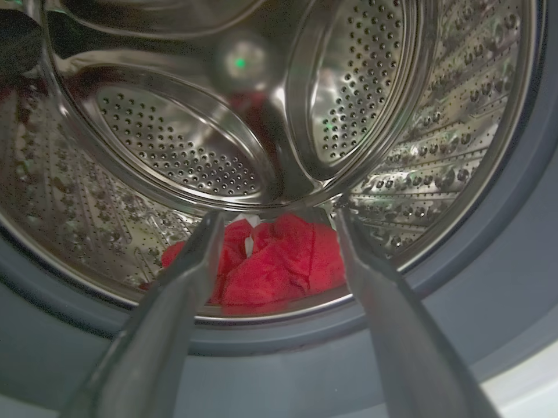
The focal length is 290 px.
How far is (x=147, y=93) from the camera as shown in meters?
0.422

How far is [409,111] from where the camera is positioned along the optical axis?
43.3cm

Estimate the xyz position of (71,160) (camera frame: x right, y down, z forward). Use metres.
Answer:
(-0.282, -0.066, 0.388)

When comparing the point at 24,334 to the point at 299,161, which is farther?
the point at 299,161

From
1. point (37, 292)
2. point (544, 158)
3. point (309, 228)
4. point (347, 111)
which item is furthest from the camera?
point (347, 111)

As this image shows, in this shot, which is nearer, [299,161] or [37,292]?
[37,292]

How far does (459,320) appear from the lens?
0.547 feet

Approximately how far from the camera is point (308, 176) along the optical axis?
20.49 inches

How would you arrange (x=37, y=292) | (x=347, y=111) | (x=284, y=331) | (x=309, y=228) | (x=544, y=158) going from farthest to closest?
1. (x=347, y=111)
2. (x=309, y=228)
3. (x=284, y=331)
4. (x=37, y=292)
5. (x=544, y=158)

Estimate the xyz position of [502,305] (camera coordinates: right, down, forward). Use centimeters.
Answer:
(12.0, 5.2, 14.9)

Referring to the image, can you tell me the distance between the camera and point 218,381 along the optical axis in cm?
19.6

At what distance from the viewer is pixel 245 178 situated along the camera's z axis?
51.5cm

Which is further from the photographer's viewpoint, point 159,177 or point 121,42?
point 159,177

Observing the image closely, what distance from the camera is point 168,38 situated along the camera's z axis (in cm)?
37.4

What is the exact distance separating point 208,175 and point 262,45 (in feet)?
0.745

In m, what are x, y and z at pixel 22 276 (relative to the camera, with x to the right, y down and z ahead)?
(-0.153, 0.041, 0.170)

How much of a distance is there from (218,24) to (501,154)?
0.369 meters

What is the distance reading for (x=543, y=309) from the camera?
5.16 inches

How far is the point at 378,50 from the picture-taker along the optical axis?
41.2 cm

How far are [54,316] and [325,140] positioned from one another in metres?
0.416

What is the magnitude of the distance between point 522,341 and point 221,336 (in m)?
0.197

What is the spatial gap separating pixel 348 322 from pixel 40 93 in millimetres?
463

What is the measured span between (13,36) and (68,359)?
1.209 feet
